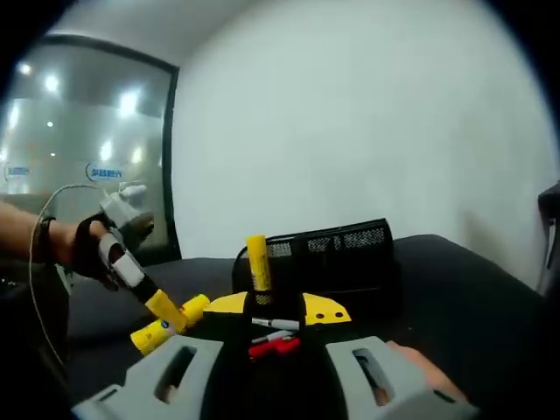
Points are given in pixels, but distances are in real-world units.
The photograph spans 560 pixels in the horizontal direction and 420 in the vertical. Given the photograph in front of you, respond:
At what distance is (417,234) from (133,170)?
1357 millimetres

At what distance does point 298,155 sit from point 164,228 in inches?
35.45

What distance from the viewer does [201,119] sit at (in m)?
0.868

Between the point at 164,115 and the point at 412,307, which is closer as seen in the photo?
the point at 412,307

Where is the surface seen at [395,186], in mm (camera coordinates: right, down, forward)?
(345, -70, 466)

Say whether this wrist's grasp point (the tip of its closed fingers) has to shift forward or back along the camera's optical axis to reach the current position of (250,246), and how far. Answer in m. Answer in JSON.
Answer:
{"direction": "forward", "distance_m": 0.148}

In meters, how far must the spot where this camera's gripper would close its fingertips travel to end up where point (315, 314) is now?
0.045

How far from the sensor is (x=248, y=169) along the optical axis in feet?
2.365

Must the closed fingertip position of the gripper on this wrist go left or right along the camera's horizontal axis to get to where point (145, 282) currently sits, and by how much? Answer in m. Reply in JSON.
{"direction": "left", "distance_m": 0.139}

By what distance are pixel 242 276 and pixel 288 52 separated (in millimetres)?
881

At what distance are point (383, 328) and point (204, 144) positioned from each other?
3.209 feet

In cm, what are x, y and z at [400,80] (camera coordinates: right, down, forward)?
(40.8, -43.6, 40.6)

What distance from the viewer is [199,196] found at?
87.6cm

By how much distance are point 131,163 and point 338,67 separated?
3.786ft

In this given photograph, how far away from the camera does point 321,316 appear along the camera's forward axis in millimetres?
83

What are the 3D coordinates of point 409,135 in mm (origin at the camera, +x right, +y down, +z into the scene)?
(394, -228, 426)

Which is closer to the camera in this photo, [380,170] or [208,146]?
[380,170]

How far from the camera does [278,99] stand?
642 mm

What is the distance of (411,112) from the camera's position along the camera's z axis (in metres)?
0.408

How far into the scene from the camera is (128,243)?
16.5 cm

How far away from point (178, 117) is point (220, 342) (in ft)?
4.377

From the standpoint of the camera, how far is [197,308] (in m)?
0.186

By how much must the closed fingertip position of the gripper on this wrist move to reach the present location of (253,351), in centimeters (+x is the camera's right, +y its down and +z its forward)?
(-3.5, 7.7, 0.9)

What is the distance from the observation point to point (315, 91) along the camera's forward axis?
569mm

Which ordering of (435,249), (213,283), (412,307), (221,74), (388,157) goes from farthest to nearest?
(221,74) > (388,157) > (213,283) > (435,249) > (412,307)

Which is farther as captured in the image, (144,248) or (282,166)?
(144,248)

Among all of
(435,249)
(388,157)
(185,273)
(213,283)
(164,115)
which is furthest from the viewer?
(164,115)
